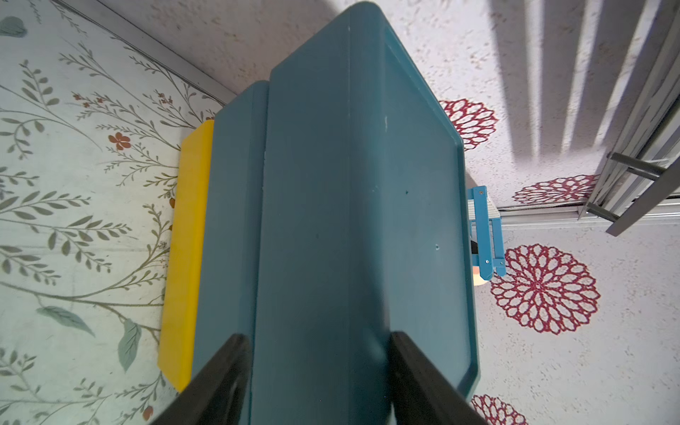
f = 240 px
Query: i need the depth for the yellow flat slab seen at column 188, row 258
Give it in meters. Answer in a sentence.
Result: Seen from the camera, the yellow flat slab seen at column 188, row 258 lies at a depth of 0.19 meters.
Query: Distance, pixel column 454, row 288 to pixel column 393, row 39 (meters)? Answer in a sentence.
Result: The straight-line distance between pixel column 454, row 288 and pixel column 393, row 39 is 0.16 meters.
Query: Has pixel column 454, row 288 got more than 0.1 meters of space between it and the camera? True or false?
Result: True.
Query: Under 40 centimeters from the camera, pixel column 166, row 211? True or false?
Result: True.
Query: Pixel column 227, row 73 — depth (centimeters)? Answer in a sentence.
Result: The depth of pixel column 227, row 73 is 29 centimeters.
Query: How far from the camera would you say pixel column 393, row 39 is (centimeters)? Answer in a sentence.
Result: Pixel column 393, row 39 appears at a camera distance of 12 centimeters.
